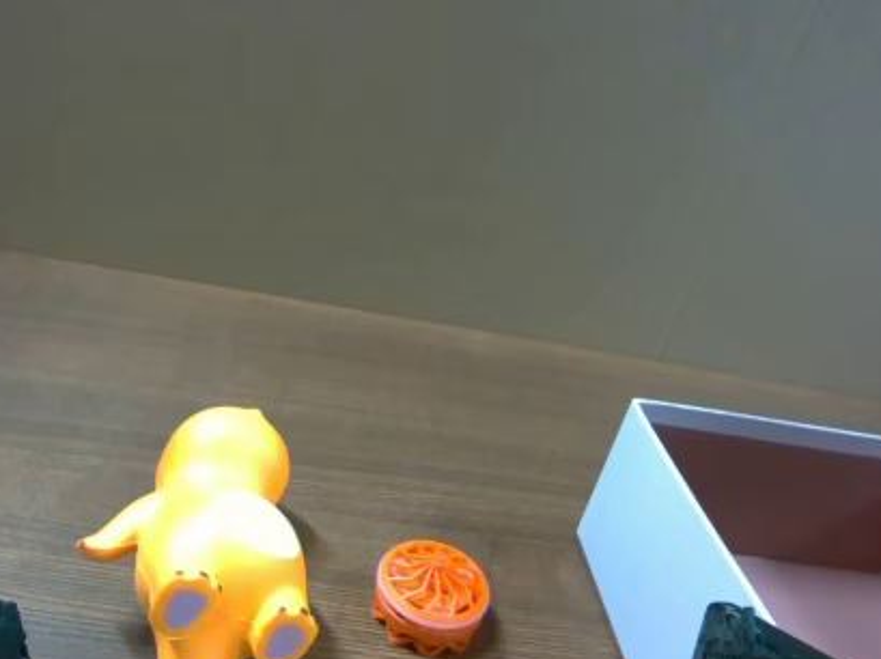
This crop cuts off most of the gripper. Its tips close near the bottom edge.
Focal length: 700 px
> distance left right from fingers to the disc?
0.031 meters right to line up with the disc.
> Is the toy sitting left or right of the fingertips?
For the toy, it's left.
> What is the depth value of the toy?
The camera is 0.243 meters from the toy.
